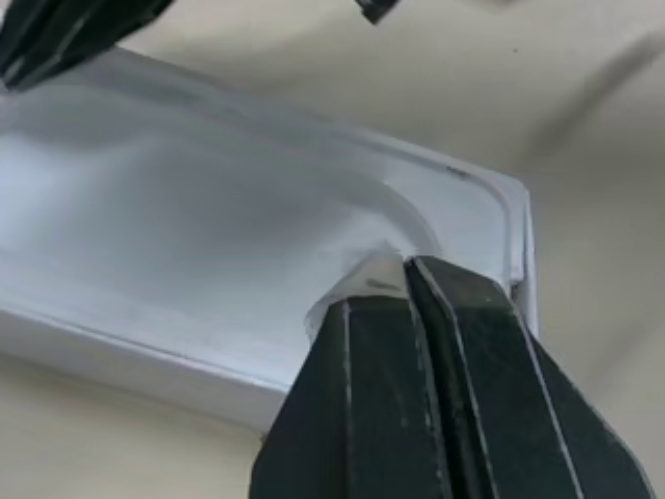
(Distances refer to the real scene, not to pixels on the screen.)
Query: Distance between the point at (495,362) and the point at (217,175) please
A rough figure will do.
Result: Approximately 159 mm.
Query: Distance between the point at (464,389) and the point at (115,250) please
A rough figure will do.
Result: Approximately 142 mm.
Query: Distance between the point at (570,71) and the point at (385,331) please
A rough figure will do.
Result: Approximately 282 mm.
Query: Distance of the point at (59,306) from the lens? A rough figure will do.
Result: Approximately 176 mm.
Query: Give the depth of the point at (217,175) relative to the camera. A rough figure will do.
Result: Approximately 220 mm.
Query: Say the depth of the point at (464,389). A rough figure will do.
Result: Approximately 68 mm.
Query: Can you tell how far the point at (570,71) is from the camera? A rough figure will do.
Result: Approximately 328 mm.
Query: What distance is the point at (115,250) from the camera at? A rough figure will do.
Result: Approximately 195 mm.
